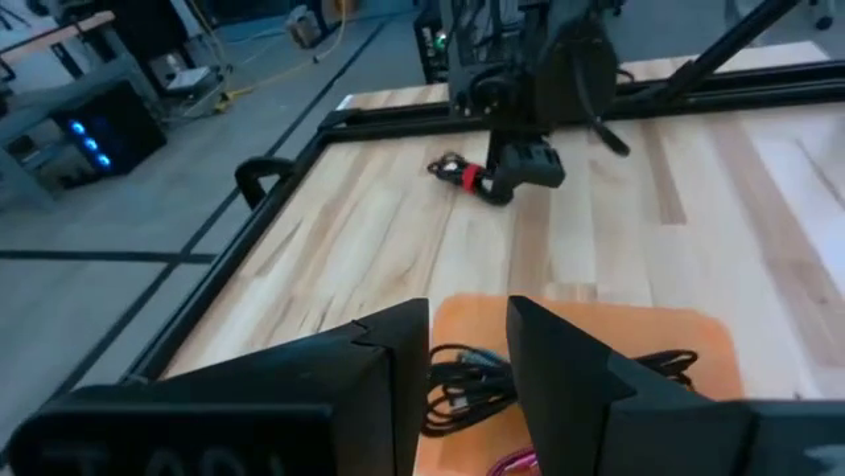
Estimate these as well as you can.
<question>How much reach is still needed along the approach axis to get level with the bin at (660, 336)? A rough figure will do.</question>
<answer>Around 15 cm</answer>
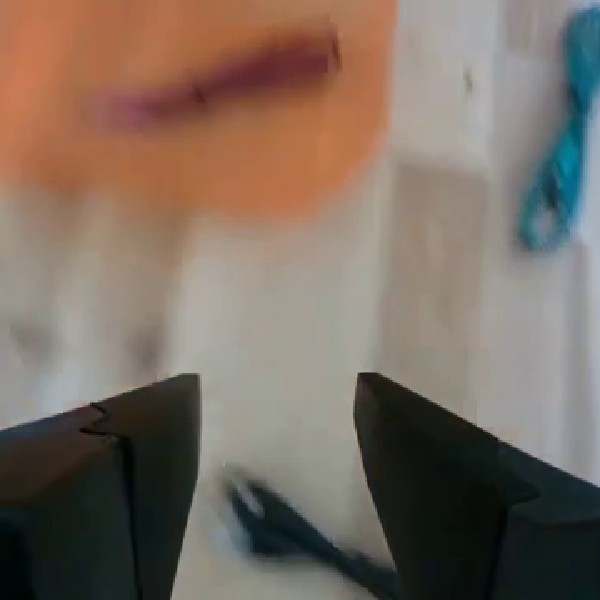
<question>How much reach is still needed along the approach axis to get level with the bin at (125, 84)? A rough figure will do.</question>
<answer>Around 18 cm</answer>
